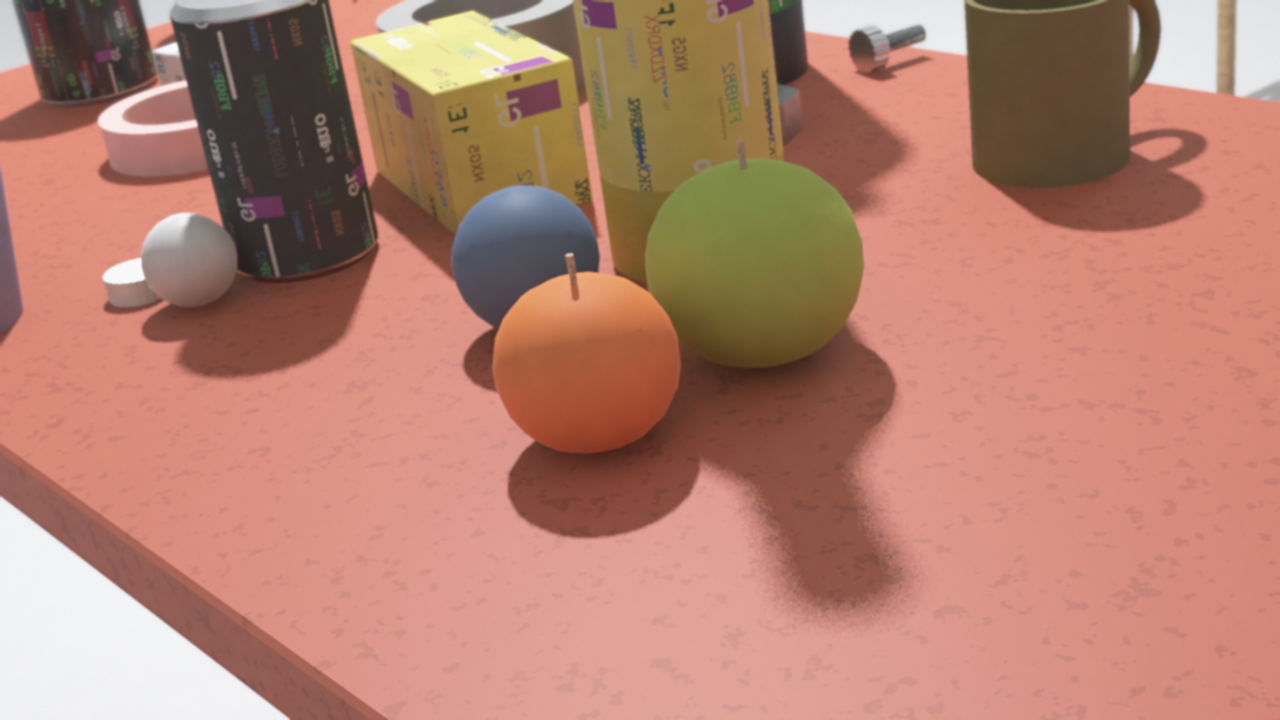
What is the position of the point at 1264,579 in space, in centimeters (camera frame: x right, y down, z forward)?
(16.7, 5.9, 46.0)

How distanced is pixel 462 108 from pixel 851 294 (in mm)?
233

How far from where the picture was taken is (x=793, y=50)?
2.993ft

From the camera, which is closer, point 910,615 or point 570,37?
point 910,615

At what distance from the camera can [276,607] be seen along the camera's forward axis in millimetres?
512

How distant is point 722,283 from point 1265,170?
280mm

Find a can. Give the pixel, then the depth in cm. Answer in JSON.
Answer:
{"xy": [277, 134], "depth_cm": 71.6}

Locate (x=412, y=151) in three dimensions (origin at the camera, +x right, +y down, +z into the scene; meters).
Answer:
(-0.105, -0.097, 0.798)

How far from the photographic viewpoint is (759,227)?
22.52 inches

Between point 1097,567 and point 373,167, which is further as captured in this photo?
point 373,167

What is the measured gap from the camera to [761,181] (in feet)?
1.915

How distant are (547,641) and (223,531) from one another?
13.7cm

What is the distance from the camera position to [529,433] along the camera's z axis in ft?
1.839

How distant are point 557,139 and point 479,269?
15.3 centimetres

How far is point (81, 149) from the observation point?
3.213 feet

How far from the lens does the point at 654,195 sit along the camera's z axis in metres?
0.677

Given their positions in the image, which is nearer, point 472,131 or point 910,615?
point 910,615

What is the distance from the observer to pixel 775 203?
0.576 meters
